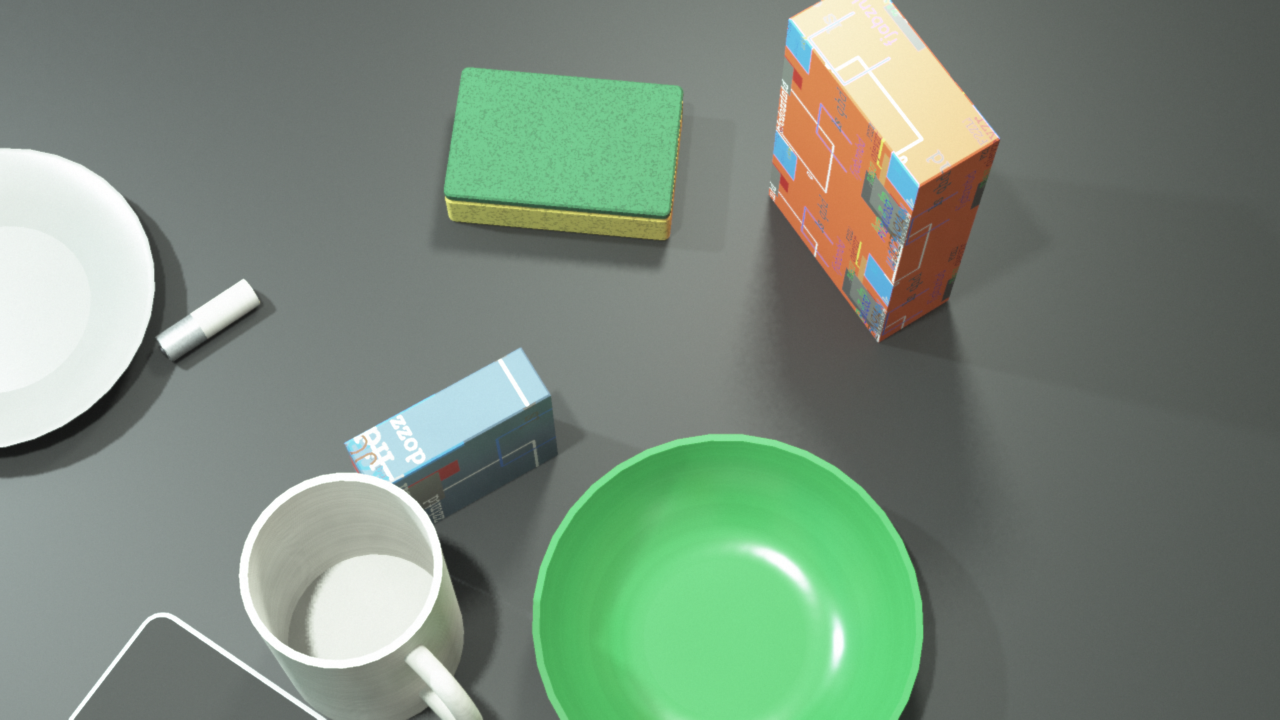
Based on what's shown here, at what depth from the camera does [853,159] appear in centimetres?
91.5

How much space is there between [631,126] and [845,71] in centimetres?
16.9

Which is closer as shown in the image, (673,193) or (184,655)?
(184,655)

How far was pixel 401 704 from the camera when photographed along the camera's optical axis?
92.5 cm

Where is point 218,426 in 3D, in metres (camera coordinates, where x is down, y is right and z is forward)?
(0.031, -0.198, 1.003)

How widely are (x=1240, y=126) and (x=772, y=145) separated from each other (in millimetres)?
232

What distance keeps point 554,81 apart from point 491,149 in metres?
0.047

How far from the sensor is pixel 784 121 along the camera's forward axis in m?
0.968

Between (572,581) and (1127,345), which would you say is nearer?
(572,581)

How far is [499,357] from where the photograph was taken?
3.332 feet

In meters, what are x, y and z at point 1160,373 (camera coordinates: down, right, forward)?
(0.006, 0.246, 1.011)

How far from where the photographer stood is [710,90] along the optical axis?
1069 millimetres

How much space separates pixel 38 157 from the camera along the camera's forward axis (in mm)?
1034

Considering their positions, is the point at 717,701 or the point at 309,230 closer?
the point at 717,701

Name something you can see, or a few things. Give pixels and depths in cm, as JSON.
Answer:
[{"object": "box", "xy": [877, 159], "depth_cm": 88.9}, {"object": "mug", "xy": [356, 599], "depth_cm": 96.7}]

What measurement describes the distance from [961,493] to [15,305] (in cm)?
45.7

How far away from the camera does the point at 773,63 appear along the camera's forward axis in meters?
1.075

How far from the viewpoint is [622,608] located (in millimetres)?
964
